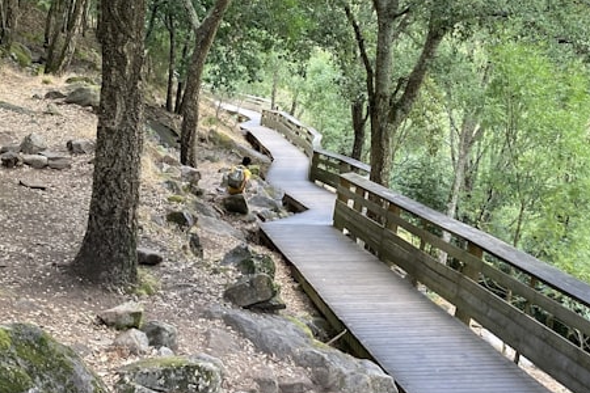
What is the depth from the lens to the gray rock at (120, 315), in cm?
520.7
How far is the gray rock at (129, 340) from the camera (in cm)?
483.2
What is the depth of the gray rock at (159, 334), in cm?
509.4
